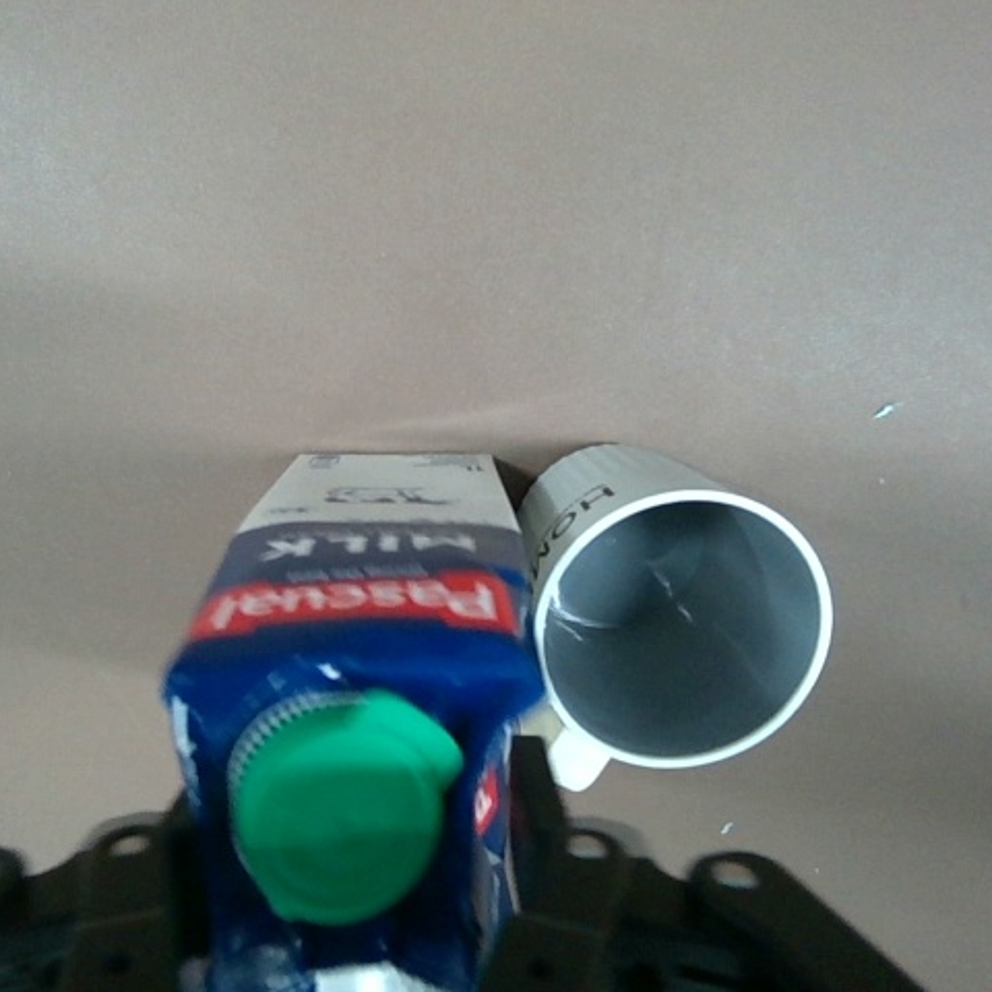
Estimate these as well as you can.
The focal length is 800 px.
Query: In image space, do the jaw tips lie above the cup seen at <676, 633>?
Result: No.
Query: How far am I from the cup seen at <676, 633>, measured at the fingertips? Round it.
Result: My estimate: 15 centimetres.
